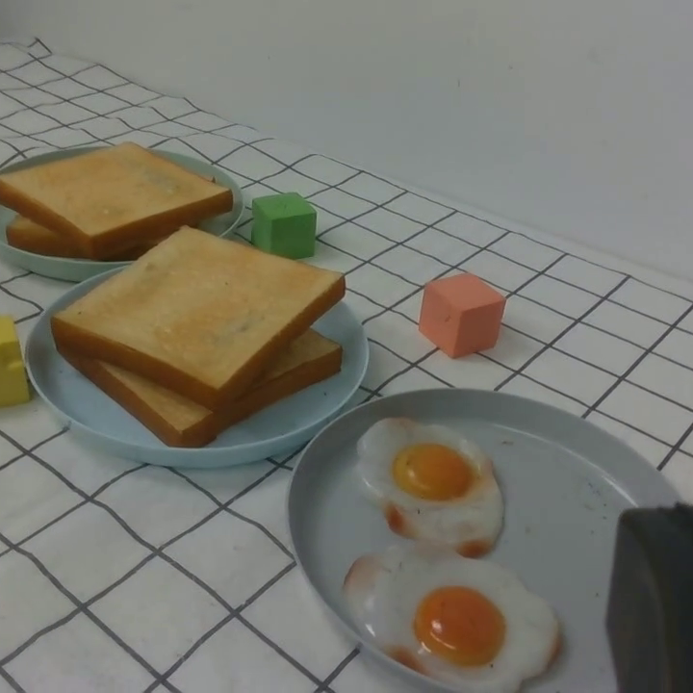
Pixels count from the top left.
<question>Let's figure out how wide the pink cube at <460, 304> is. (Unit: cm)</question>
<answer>4.8 centimetres</answer>
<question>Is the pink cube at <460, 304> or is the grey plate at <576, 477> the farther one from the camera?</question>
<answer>the pink cube</answer>
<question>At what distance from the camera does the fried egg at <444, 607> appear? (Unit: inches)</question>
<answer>14.1 inches</answer>
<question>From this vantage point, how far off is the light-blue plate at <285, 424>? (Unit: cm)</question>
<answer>46.1 centimetres</answer>
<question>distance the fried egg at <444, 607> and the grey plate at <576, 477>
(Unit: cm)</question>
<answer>12.2 centimetres</answer>
